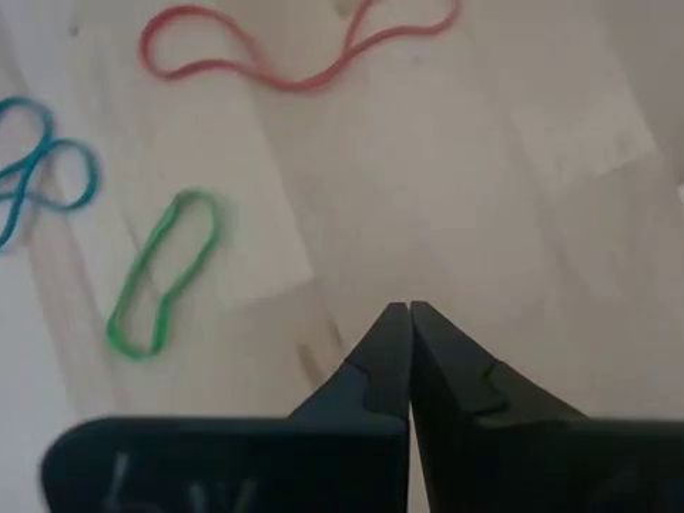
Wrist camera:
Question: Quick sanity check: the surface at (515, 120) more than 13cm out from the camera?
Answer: Yes.

